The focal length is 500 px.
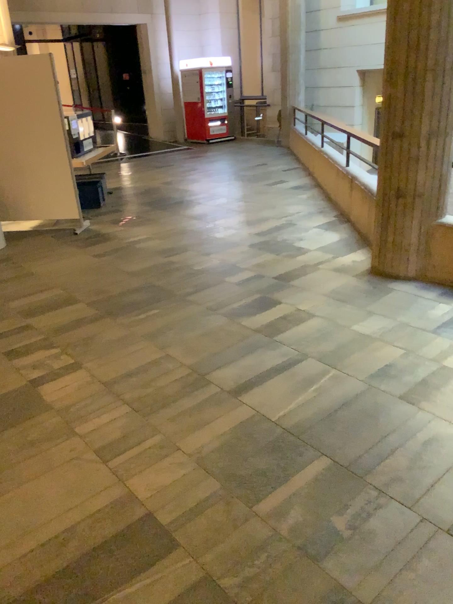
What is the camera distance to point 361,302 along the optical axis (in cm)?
371

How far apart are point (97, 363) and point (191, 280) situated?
139 centimetres

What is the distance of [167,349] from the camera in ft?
10.6

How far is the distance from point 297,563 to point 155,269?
321 cm

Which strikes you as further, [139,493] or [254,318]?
[254,318]

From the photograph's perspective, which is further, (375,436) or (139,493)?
(375,436)

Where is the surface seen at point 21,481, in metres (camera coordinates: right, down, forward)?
(-0.90, 0.82, 2.22)

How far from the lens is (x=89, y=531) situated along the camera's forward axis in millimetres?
1949

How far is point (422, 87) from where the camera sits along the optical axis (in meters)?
3.46

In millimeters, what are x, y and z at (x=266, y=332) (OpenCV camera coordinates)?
(276, 250, 3359)

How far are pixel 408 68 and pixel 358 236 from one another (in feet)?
5.77

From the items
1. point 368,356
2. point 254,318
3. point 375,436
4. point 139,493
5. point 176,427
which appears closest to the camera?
point 139,493

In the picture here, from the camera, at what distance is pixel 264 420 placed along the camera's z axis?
2521 millimetres

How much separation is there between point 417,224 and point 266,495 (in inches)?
101

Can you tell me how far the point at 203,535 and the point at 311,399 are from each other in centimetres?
100

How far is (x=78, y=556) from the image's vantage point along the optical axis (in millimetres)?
1846

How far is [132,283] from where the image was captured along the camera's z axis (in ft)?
14.2

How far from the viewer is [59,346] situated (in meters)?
3.36

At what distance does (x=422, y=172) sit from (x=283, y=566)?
9.54ft

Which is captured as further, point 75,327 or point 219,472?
point 75,327

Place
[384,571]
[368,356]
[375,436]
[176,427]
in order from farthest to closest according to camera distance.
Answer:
[368,356], [176,427], [375,436], [384,571]

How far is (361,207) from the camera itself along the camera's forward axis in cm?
471

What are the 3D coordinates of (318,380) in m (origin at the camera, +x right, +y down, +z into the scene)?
(0.52, 0.48, 2.82)
